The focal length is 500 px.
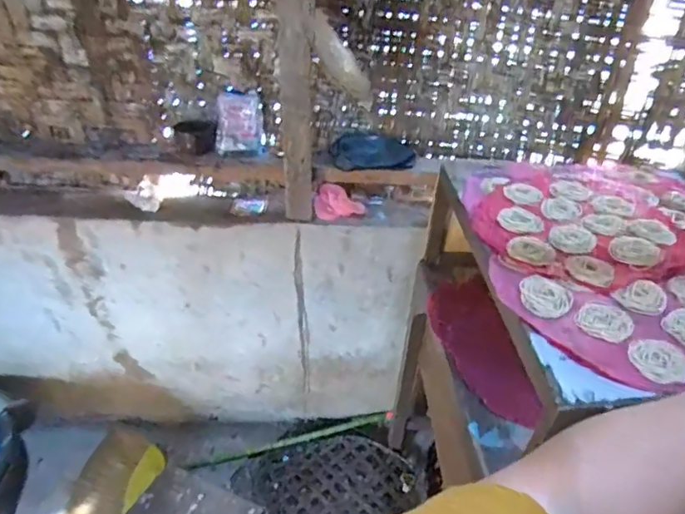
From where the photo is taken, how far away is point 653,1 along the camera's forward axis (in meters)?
1.098

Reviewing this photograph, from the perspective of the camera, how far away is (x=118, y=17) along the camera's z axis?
1.044 meters

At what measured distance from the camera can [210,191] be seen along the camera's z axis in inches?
51.83

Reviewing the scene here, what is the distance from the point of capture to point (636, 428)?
0.948ft

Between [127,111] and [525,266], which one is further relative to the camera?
[127,111]

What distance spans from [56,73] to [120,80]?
13.1 cm

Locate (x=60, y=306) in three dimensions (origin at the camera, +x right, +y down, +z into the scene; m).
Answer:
(-0.722, 0.132, 1.356)

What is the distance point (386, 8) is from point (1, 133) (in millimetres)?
889

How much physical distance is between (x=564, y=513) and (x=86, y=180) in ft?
4.340

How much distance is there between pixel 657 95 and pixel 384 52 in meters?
0.674

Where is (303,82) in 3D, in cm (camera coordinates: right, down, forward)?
(-7.3, -34.7, 103.7)

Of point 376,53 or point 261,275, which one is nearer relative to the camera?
point 376,53

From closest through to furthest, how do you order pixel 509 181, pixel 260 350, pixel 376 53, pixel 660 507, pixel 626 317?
1. pixel 660 507
2. pixel 626 317
3. pixel 509 181
4. pixel 376 53
5. pixel 260 350

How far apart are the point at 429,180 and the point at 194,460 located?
1134 millimetres

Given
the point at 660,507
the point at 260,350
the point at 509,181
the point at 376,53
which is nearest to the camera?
the point at 660,507

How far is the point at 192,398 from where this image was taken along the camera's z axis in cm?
158.1

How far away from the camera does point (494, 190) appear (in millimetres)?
909

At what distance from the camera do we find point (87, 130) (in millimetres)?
1214

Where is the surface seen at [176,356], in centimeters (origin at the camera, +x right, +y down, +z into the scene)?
(-47.1, 28.9, 147.6)

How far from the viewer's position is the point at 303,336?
4.758ft

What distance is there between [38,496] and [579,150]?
180.4cm

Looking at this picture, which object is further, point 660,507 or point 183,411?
point 183,411

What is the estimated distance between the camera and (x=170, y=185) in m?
1.311
